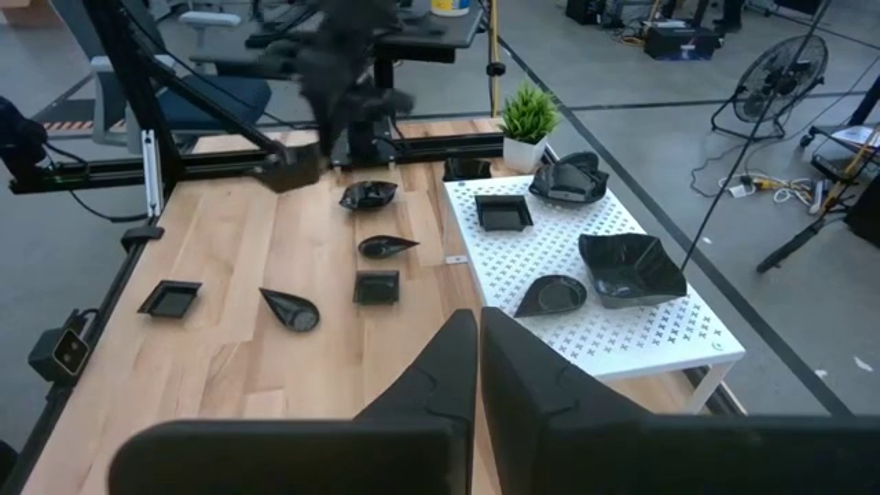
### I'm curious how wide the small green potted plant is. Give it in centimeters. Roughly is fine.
9

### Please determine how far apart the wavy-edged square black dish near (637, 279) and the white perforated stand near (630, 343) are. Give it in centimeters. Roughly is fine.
6

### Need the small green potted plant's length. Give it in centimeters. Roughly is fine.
15

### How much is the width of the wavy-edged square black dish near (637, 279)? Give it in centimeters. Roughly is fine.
8

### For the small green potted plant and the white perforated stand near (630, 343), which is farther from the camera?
small green potted plant

